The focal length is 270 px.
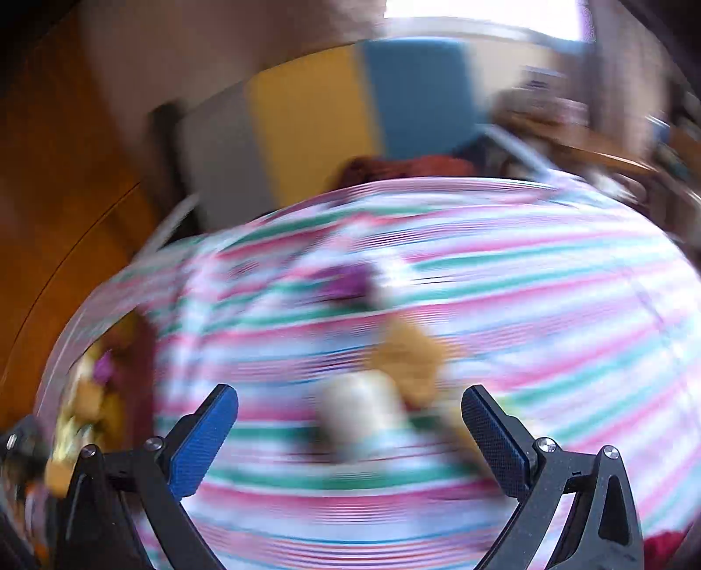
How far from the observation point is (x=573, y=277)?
9.86 inches

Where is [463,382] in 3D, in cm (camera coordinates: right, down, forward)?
(9.3, 6.2, 20.0)

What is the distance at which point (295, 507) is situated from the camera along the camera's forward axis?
0.171 metres

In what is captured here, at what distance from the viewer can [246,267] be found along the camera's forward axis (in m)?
0.398

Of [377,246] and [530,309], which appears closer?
[530,309]

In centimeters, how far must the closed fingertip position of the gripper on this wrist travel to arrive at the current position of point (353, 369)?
12.3

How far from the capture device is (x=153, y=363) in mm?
294

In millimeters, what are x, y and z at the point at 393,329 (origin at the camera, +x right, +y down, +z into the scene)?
(38, 19, 228)

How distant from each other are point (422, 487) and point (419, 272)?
0.758 ft

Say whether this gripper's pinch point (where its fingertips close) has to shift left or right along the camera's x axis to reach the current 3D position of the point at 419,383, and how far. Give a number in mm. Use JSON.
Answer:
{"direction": "right", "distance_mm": 54}

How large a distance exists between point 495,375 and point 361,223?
0.273m

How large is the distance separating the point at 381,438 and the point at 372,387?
38 mm

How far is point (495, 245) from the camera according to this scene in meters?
0.314

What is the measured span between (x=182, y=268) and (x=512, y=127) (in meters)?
1.177

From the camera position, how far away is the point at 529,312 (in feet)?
0.794

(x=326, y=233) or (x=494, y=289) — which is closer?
(x=494, y=289)

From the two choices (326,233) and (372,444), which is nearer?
(372,444)

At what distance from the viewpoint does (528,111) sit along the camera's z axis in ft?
2.166

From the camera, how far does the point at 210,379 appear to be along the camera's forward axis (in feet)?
0.876

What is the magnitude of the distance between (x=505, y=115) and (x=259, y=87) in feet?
3.118

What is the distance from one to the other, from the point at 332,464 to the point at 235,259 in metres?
0.356

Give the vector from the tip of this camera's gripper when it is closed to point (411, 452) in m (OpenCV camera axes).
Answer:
(0.049, 0.079, 0.058)

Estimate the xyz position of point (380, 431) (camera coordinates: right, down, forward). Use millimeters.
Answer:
(22, 86, 172)

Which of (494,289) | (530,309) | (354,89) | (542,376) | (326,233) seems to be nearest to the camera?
(542,376)

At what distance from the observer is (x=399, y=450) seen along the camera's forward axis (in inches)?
7.51

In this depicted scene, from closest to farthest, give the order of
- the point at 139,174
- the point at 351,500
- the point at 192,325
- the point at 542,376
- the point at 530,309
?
the point at 351,500 → the point at 542,376 → the point at 530,309 → the point at 192,325 → the point at 139,174

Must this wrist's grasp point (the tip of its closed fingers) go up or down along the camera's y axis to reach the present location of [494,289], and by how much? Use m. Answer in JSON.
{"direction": "up", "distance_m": 0.056}
